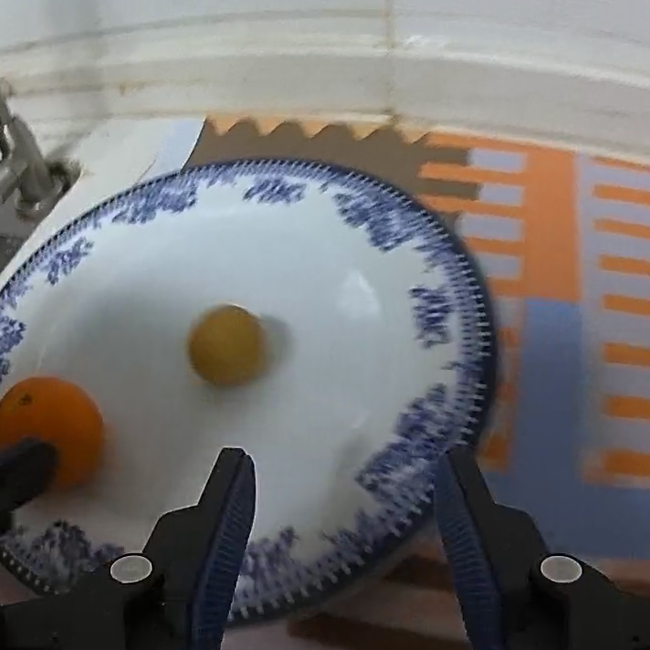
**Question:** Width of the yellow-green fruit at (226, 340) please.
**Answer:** 3 cm

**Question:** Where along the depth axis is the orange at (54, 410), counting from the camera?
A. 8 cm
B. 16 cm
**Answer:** B. 16 cm

